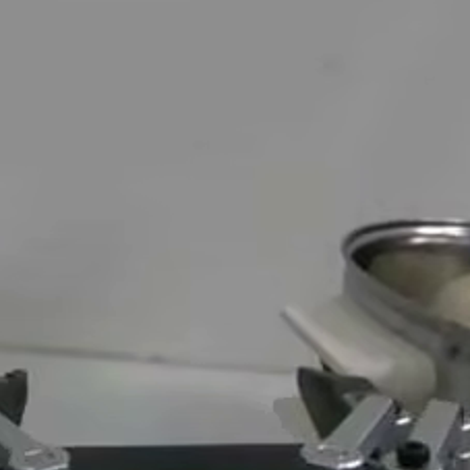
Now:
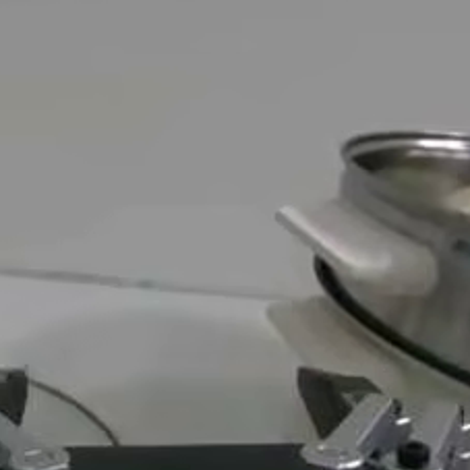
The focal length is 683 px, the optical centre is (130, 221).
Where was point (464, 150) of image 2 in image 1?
[465, 236]
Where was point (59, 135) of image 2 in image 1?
[73, 216]
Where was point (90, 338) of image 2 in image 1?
[104, 418]
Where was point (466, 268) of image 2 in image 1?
[463, 371]
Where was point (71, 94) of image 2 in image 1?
[85, 177]
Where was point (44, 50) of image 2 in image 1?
[58, 136]
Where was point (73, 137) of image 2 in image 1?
[87, 218]
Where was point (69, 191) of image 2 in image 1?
[83, 270]
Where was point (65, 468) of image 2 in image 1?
on the gripper
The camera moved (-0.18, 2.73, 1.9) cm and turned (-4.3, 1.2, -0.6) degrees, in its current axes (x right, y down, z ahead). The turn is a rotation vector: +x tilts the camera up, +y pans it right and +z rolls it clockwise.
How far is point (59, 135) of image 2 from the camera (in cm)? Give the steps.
In image 1: (73, 216)
Lens distortion: small
With the camera's turn undone = (73, 216) rotated by (4.3, -1.2, 0.6) degrees = (59, 164)
Shift in y = 164 − 135 = 29 px
Pixels from centre = 164 − 221 = -57 px
Depth = (focal length × move down − pixels from centre × move ahead) / shift = (683 × 2.73 − (-57) × 1.9) / 29 = (1864.59 − (-108.3)) / 29 = 1972.89 / 29 = 68.0 cm
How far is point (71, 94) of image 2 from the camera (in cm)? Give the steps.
In image 1: (85, 177)
Lens distortion: small
With the camera's turn undone = (85, 177) rotated by (4.3, -1.2, 0.6) degrees = (71, 125)
Shift in y = 125 − 94 = 31 px
Pixels from centre = 125 − 221 = -96 px
Depth = (focal length × move down − pixels from centre × move ahead) / shift = (683 × 2.73 − (-96) × 1.9) / 31 = (1864.59 − (-182.4)) / 31 = 2046.99 / 31 = 66.0 cm
